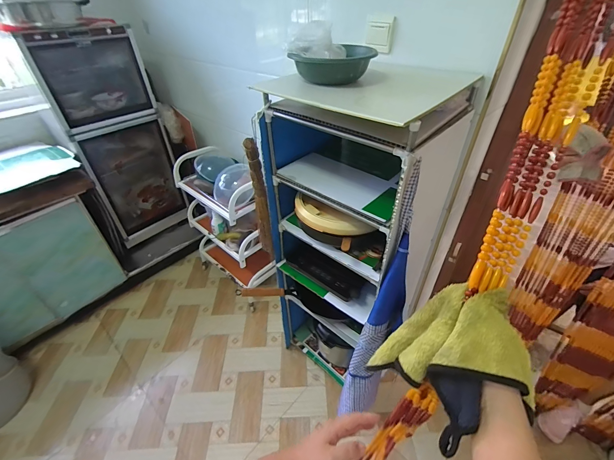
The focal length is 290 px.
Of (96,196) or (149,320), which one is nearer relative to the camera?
(96,196)

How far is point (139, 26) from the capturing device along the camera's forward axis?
1.717 meters

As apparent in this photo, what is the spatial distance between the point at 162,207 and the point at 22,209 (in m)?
0.920

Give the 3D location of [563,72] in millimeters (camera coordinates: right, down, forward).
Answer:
(312, -192, 352)

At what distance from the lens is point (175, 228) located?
226.5 centimetres

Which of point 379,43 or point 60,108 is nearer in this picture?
point 379,43

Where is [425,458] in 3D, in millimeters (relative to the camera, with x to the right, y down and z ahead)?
(493, 953, 1206)

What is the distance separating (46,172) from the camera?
1439mm

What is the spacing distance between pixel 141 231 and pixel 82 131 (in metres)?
0.834

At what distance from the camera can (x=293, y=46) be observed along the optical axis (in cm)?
67.3

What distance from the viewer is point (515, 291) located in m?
1.112

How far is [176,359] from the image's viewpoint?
1.598 metres

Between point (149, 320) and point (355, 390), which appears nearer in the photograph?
point (355, 390)

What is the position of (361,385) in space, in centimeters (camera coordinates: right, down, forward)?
(17.2, 49.4, 91.9)

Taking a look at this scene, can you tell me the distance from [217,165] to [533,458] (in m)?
1.602

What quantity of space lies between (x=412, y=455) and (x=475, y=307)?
1298 mm

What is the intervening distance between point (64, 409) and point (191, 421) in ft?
2.259

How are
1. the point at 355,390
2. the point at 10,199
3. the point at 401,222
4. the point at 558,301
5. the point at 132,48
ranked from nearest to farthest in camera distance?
the point at 401,222 → the point at 355,390 → the point at 558,301 → the point at 10,199 → the point at 132,48

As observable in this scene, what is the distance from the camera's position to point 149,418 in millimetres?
1387

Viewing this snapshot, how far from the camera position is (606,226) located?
2.721ft

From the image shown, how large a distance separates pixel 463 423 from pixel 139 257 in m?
2.319

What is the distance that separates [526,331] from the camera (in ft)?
3.694

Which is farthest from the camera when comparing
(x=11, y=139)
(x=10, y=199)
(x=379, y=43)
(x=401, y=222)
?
(x=11, y=139)
